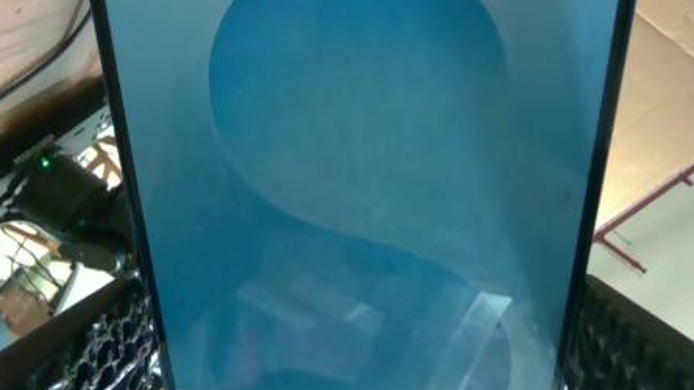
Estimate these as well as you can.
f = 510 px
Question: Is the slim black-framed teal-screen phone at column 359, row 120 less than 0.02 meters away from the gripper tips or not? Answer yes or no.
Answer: no

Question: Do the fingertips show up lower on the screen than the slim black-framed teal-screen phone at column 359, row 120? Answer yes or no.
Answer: yes

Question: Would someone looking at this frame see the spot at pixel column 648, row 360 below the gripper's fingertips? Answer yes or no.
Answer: yes

